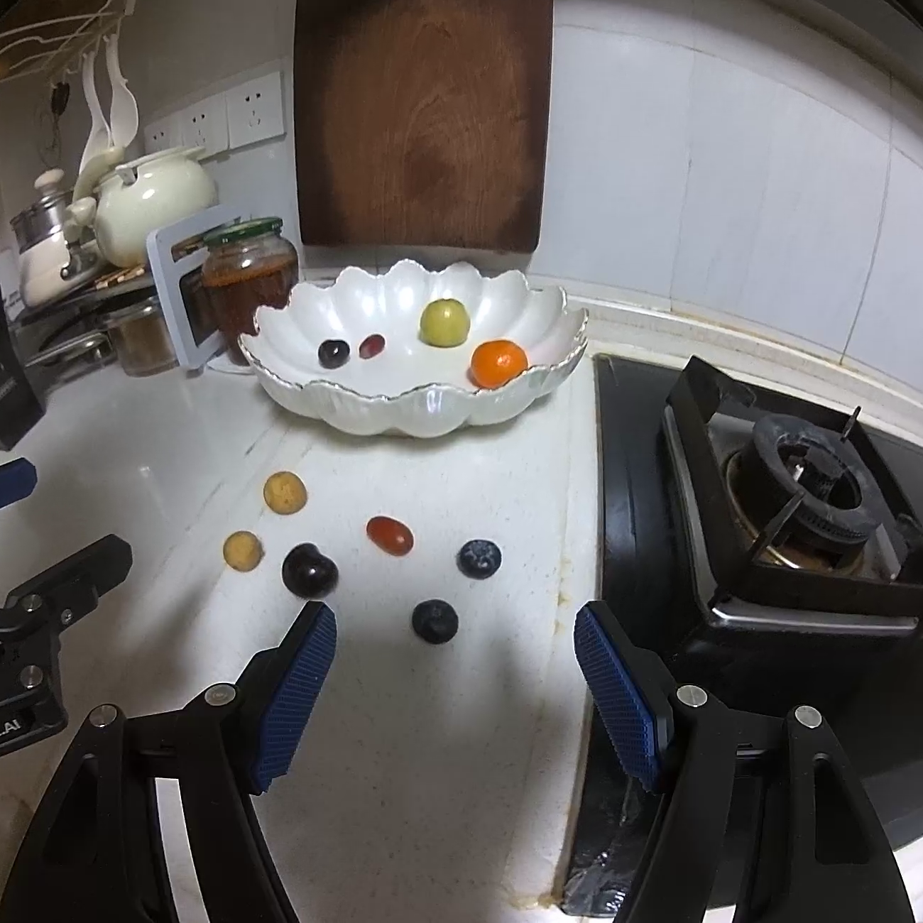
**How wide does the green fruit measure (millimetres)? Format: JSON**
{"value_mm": 46}

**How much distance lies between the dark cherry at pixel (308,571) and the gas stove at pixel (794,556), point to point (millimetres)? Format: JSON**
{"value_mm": 283}

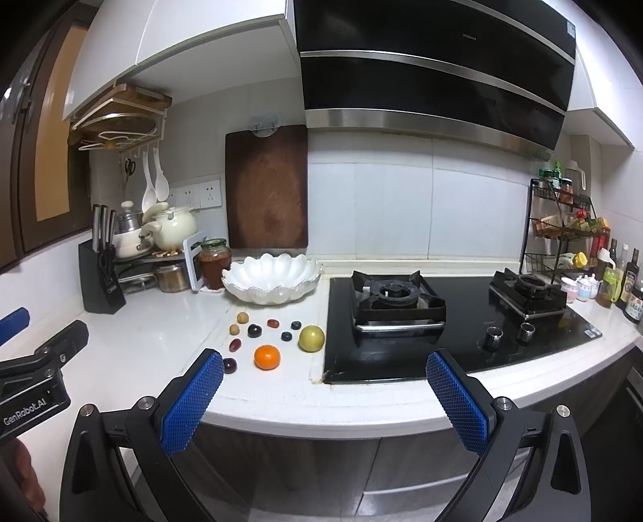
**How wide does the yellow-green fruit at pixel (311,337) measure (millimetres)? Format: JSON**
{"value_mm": 47}

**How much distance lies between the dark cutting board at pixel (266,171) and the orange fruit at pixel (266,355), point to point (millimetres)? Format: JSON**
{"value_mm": 553}

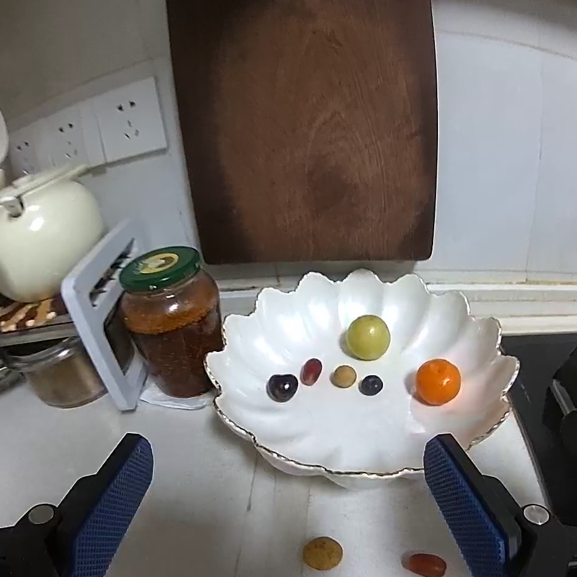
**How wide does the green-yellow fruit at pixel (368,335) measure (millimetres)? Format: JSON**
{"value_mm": 47}

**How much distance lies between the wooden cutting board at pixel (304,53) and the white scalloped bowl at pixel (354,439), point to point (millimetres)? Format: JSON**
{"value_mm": 370}

